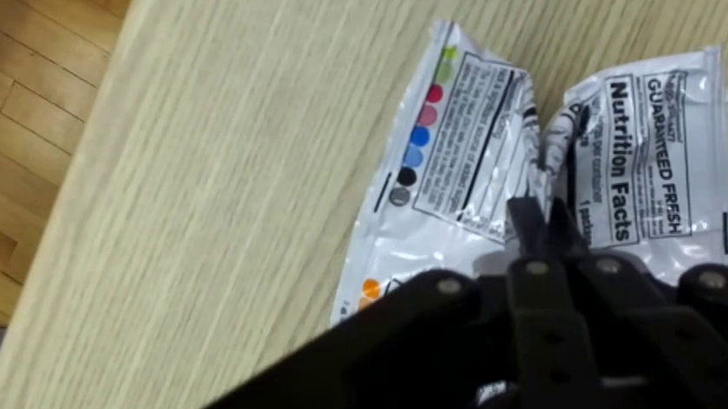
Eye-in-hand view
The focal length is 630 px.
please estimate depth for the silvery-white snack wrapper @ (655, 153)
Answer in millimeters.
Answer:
~172 mm
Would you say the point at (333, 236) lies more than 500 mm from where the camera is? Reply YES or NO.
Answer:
NO
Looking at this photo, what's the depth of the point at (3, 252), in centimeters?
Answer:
~111.5 cm
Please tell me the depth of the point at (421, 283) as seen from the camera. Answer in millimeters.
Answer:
~122 mm
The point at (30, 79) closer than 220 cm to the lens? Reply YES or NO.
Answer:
YES
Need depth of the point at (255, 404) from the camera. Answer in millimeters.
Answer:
~93 mm
